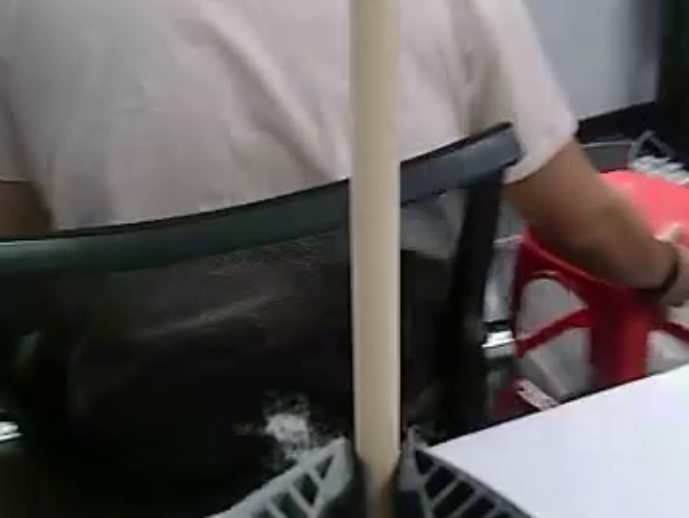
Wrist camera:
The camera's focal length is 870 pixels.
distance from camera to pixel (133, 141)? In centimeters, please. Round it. 61
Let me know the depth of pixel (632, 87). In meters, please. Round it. 2.21
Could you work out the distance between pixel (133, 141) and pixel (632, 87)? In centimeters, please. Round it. 186
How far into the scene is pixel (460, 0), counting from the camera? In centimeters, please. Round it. 62
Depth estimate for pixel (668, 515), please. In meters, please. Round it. 0.47
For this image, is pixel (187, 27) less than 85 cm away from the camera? Yes
